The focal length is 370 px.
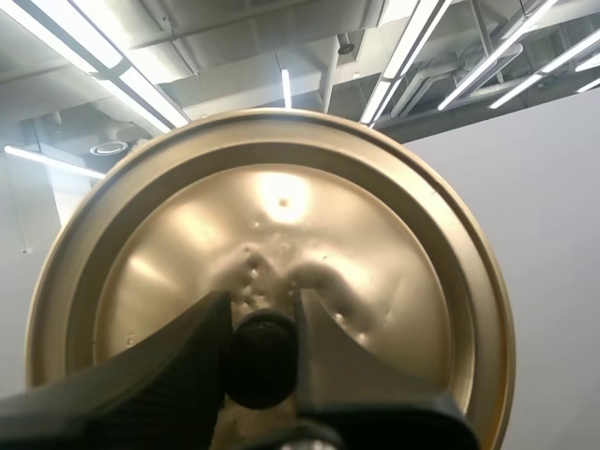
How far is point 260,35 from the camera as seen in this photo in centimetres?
227.6

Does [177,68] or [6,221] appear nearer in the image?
[177,68]

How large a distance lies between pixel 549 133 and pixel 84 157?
4.273 m

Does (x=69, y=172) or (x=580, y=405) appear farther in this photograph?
(x=69, y=172)

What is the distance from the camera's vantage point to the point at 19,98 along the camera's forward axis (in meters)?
2.363

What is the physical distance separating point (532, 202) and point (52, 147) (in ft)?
13.000

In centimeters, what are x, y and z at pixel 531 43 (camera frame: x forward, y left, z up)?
(464.3, -288.8, 232.5)

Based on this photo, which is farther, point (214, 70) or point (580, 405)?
point (214, 70)

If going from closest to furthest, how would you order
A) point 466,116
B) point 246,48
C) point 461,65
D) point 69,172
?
point 246,48 < point 69,172 < point 461,65 < point 466,116

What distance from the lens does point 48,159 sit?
3.212 m

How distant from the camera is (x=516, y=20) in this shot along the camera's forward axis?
3689mm

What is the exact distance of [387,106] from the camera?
4.946 m

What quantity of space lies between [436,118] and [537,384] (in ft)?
16.855

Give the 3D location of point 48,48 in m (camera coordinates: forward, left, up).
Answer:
(1.952, 1.396, 0.951)

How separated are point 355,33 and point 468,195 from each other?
3.197 meters

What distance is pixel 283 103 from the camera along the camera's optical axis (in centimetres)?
425.0

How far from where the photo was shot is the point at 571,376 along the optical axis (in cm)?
52.2

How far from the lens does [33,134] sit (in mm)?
3112

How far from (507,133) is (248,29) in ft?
6.777

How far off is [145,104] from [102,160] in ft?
5.622

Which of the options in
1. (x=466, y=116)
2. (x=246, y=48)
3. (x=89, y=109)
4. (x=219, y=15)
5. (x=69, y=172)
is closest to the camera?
(x=219, y=15)

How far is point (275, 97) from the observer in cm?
414.9

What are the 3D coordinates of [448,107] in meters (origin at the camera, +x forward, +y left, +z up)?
(5.049, -1.974, 1.625)
